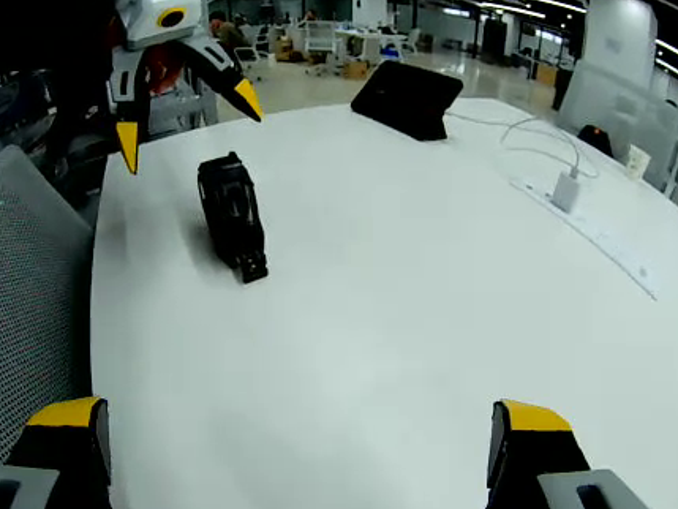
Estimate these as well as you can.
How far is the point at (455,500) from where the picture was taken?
I'd estimate 15.5 centimeters.

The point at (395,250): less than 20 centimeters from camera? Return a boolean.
false

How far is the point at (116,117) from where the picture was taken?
Somewhere near 24.0 centimeters.

